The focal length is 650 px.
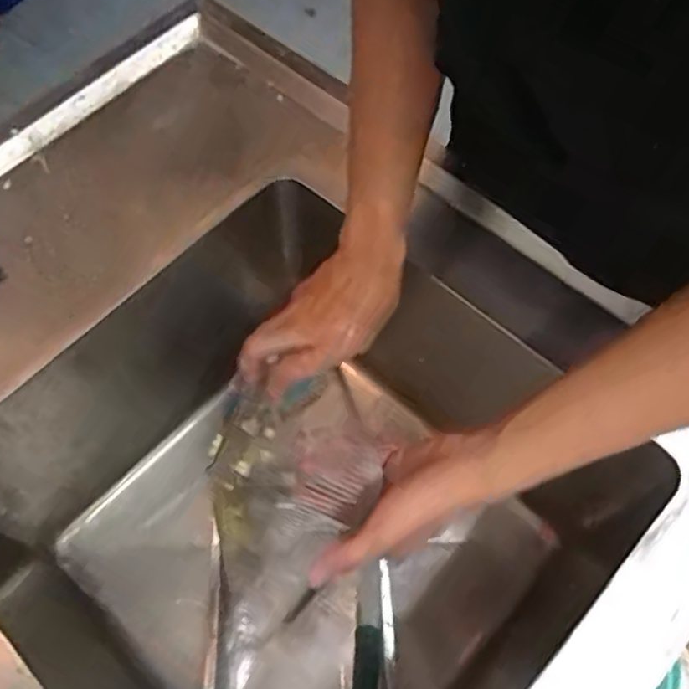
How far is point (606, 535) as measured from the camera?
645 mm

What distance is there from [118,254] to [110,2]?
72.40 inches

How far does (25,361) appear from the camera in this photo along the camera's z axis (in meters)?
0.559

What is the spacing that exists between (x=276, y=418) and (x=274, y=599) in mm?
303

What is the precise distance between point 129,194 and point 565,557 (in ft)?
1.967

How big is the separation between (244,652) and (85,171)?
556 millimetres

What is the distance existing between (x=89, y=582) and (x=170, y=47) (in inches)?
24.89

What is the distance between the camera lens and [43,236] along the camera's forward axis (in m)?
0.628

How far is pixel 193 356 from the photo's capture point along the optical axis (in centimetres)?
76.0

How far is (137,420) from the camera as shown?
0.758 meters

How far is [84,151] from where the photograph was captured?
684 millimetres

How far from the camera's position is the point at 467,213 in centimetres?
70.2

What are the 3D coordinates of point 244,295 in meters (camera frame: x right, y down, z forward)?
(-0.118, -0.057, 0.751)

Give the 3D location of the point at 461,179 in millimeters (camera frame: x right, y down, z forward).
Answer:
(122, -175, 701)

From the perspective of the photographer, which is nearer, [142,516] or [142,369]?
[142,369]

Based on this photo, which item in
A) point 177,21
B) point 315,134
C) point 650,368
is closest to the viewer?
point 650,368

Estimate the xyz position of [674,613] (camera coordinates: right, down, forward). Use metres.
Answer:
(0.245, 0.201, 0.500)

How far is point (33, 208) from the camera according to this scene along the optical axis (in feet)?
2.115

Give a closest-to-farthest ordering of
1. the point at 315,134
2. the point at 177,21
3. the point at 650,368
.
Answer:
the point at 650,368 → the point at 315,134 → the point at 177,21

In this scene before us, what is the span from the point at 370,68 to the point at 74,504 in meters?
0.587

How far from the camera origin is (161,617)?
2.400 ft

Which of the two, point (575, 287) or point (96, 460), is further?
point (96, 460)
